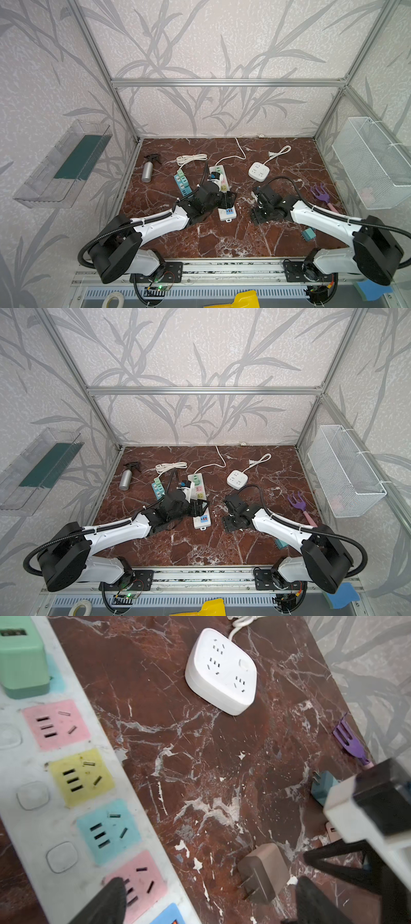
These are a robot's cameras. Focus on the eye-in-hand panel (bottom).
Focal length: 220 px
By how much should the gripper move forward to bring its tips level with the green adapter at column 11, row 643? About 3.2 inches.
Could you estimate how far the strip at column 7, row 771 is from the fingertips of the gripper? About 5.8 inches.
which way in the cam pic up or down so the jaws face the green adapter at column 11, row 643 Up.
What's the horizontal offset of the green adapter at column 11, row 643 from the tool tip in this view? 4.4 inches to the left.
